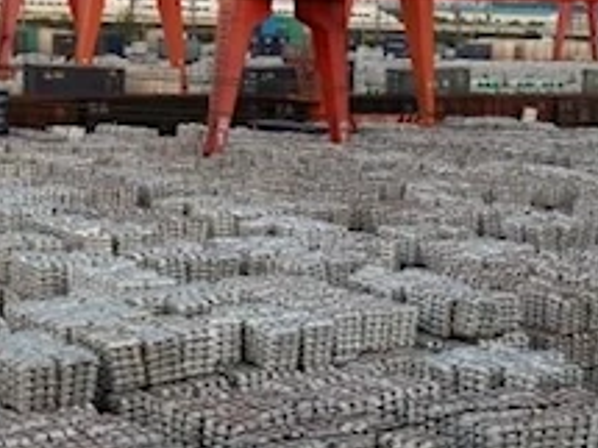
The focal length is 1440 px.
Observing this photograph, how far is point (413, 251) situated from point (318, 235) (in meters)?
1.99

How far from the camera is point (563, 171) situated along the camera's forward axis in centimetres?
3738

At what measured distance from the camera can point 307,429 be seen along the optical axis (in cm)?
1545

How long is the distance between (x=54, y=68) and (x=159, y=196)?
28826mm

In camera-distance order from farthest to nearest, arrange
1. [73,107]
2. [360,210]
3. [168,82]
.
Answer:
[168,82] → [73,107] → [360,210]

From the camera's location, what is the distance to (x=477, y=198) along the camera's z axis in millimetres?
32767

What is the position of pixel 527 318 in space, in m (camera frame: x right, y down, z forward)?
(3.58, 1.48, 22.44)

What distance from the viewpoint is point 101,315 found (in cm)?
1999

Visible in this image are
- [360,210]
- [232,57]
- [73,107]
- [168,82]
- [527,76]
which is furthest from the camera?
[527,76]

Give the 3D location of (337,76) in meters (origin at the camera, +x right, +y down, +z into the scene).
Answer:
(1.22, -4.56, 45.00)

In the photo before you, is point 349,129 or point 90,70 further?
point 90,70

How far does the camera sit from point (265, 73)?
6362cm

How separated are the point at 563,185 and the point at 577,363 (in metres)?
12.9

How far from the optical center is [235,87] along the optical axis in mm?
42580

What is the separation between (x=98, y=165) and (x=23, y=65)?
25781mm

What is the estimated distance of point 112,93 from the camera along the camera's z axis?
59875mm

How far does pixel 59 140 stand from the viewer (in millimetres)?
44004

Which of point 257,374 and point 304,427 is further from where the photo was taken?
point 257,374

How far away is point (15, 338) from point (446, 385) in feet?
18.4

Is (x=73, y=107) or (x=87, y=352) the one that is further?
(x=73, y=107)

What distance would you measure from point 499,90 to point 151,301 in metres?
57.1

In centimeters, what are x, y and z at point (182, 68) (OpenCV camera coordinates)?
(-498, -667, 6286)

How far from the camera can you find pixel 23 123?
52.3 meters
